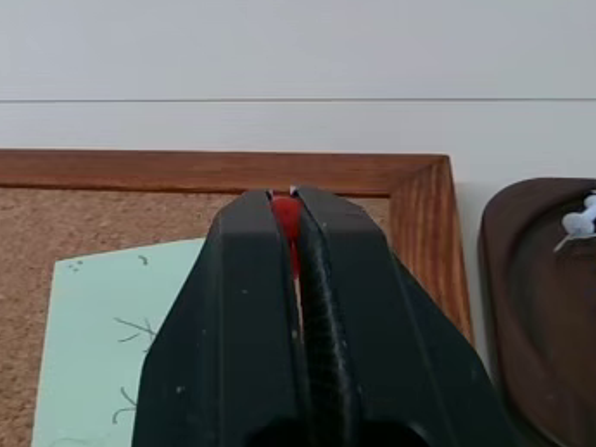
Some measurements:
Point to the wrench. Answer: Can't see any wrench.
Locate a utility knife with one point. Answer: Not in frame.
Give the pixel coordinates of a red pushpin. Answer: column 282, row 216
